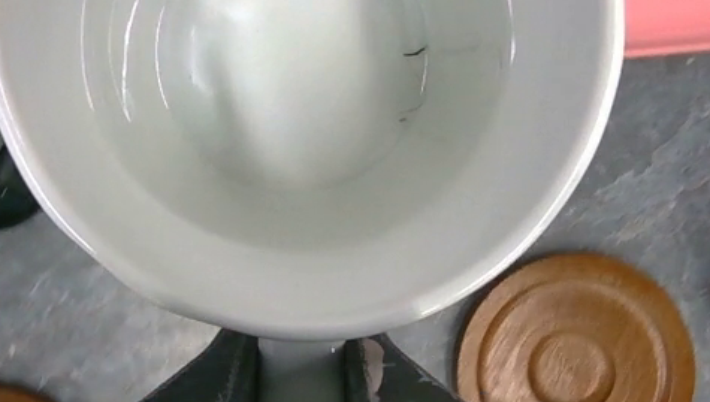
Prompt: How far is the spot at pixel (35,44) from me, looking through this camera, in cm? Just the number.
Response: 9.5

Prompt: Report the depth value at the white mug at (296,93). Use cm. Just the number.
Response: 13.4

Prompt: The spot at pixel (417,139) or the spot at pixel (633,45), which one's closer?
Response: spot at pixel (417,139)

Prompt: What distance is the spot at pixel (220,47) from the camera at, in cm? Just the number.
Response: 13.1

